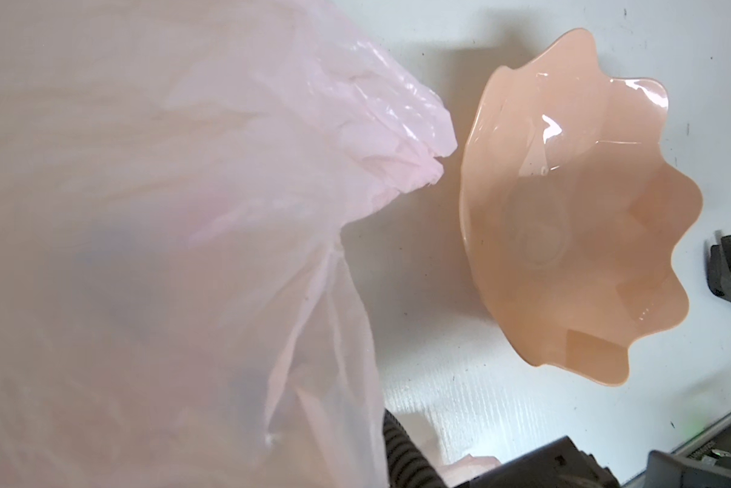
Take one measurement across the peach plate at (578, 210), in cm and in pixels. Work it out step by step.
True size ≈ 23.3 cm
Opposite edges: (527, 64), (627, 354)
Size in the image = √((627 - 527)² + (354 - 64)²) = 307 px
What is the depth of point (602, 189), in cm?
38.4
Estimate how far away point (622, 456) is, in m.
0.405
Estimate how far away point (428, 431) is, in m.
0.323
